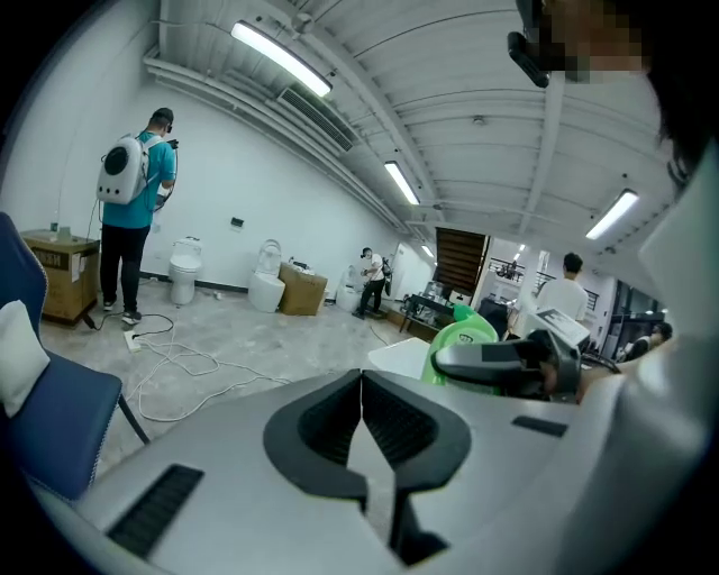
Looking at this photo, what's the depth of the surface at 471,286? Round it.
It's 442 centimeters away.
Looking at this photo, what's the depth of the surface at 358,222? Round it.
It's 406 centimeters away.
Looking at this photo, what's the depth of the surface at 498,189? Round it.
It's 211 centimeters away.
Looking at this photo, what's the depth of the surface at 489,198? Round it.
It's 243 centimeters away.
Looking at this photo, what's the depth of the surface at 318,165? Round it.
It's 272 centimeters away.
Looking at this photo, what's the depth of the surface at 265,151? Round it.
It's 206 centimeters away.
